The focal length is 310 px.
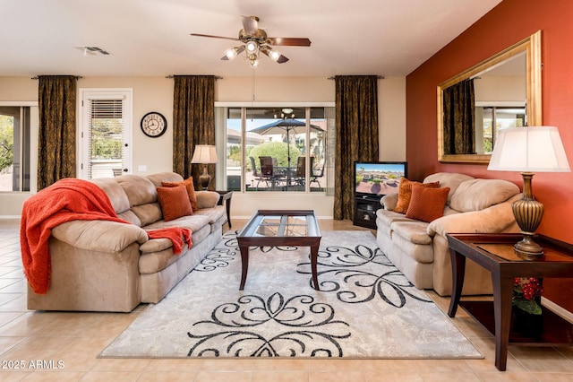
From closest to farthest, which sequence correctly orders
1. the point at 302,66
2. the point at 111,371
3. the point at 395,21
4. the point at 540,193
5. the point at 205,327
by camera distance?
the point at 111,371 < the point at 205,327 < the point at 540,193 < the point at 395,21 < the point at 302,66

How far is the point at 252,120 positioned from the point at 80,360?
5.02 m

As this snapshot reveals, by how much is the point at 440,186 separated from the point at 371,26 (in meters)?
2.12

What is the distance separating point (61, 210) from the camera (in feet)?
7.37

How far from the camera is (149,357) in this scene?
177 centimetres

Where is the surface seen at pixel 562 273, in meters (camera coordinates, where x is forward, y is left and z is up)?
(1.64, -1.47, -0.44)

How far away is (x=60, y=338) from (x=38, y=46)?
4.47 meters

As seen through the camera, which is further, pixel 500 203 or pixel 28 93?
pixel 28 93

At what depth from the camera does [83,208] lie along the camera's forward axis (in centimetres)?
237

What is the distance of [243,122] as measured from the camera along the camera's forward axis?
6109 millimetres

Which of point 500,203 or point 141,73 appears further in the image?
point 141,73

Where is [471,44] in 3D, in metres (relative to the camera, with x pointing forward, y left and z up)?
(3.69, -2.21, 1.75)

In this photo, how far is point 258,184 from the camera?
617 centimetres

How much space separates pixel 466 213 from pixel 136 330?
266 centimetres

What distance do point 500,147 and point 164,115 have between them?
5609 millimetres

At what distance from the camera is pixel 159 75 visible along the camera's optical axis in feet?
19.3

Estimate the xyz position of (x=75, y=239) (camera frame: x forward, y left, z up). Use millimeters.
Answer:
(2186, 1494, -346)

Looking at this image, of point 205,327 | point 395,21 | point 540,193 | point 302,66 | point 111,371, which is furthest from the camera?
point 302,66

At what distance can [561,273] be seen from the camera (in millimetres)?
1639

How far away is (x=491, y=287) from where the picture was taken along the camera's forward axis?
2580mm

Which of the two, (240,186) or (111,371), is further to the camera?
(240,186)

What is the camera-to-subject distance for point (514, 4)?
294 centimetres

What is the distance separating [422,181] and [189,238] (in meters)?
3.93
